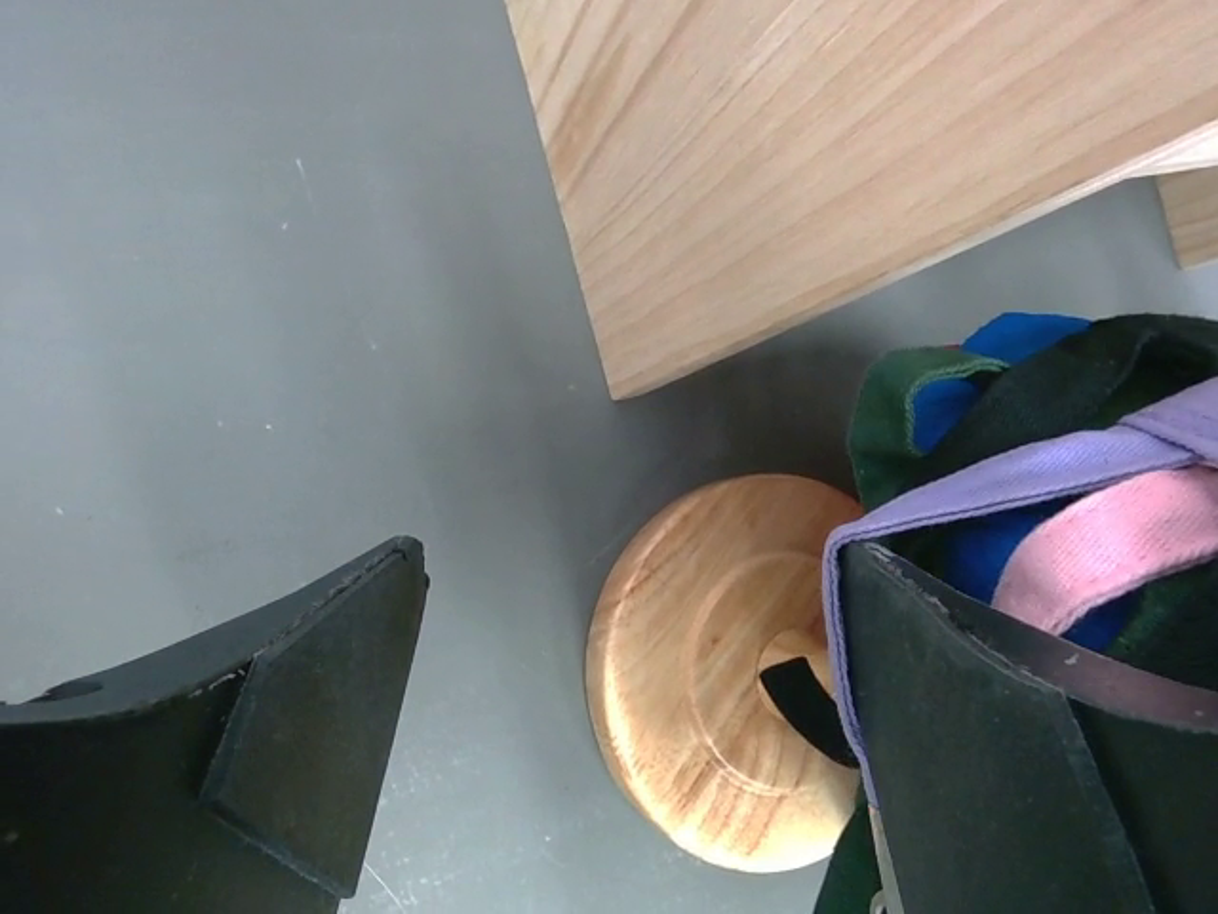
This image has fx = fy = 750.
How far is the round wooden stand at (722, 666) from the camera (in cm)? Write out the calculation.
Actual span ≈ 14.5 cm
Edge pixels: (721, 865), (723, 482)
Apparent span = √((723 - 721)² + (865 - 482)²) = 383 px
Distance from the camera = focal length × actual span / apparent span = 750 × 14.5 / 383 = 28.4 cm
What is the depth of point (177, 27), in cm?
25.3
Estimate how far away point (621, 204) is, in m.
0.26
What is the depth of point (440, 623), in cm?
26.7
